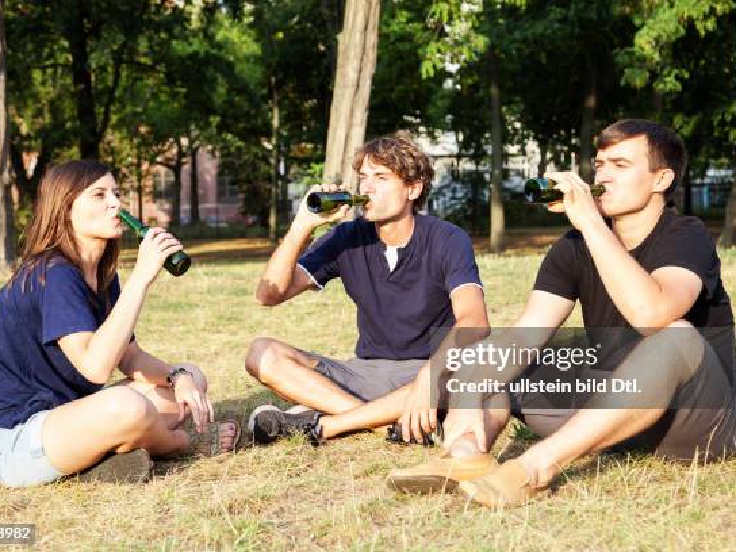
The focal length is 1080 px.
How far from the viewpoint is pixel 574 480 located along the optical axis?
420 cm

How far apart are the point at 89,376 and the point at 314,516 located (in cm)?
102

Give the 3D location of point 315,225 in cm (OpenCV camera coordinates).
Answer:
(-25, -24, 510)

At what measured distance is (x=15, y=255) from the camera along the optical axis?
15.9 m

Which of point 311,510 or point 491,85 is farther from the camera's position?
point 491,85

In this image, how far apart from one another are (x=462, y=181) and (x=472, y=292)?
29.6m

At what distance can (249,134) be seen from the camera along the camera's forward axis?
118 ft

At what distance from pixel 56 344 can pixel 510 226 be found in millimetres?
33709

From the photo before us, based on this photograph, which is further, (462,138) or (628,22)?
(462,138)

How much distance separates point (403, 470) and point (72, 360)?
4.40 ft

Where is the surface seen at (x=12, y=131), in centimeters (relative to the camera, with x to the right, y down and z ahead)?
(-946, -384, 2869)

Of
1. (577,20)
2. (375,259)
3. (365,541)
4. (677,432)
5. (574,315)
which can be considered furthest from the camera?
(577,20)

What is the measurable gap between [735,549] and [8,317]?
9.19 feet

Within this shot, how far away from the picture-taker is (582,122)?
2902cm

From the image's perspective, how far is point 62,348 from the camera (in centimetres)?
416

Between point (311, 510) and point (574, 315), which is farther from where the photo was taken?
point (574, 315)

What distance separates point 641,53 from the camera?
66.0ft

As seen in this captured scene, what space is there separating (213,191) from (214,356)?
5281 cm

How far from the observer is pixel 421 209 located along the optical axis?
5.64m

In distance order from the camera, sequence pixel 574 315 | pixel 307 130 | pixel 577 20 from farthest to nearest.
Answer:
pixel 307 130, pixel 577 20, pixel 574 315

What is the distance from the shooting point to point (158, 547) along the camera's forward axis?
348 centimetres

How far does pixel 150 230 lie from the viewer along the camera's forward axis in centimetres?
431

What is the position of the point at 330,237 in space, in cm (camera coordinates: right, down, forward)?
(-19, -20, 549)
